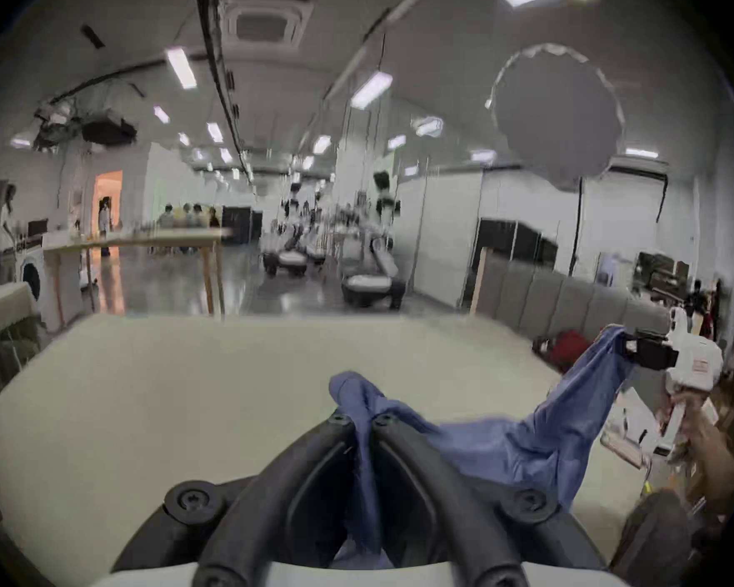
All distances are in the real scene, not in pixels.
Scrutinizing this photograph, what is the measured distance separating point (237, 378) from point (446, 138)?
30.255ft

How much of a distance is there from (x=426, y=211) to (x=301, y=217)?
1898mm

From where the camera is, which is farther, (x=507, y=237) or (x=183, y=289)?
(x=507, y=237)

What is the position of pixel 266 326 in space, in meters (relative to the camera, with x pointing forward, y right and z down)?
(0.853, -0.385, 0.125)

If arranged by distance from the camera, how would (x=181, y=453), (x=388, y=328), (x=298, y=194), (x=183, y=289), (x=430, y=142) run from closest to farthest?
(x=181, y=453) < (x=388, y=328) < (x=183, y=289) < (x=298, y=194) < (x=430, y=142)

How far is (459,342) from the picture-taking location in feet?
3.108

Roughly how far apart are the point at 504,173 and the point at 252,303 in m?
7.910

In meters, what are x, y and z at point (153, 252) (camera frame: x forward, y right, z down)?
(4.503, -5.587, -1.151)

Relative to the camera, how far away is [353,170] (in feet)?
17.956

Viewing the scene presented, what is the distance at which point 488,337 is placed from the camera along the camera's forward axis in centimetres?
101.7

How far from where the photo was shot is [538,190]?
17.170ft

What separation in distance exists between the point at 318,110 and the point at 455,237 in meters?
6.576

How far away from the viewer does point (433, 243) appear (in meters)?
3.262

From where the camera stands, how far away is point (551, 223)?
5009mm

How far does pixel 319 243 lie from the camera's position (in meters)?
4.926

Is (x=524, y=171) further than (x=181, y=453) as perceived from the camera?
Yes

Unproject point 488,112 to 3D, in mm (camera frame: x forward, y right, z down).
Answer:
(4931, 3528, -5238)

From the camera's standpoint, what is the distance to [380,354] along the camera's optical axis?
0.771m

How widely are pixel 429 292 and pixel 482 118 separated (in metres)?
6.275

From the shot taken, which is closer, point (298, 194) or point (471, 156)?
point (298, 194)

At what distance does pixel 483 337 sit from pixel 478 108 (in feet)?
23.805

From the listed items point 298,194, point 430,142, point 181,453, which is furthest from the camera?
point 430,142

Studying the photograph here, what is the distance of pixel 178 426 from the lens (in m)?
0.312
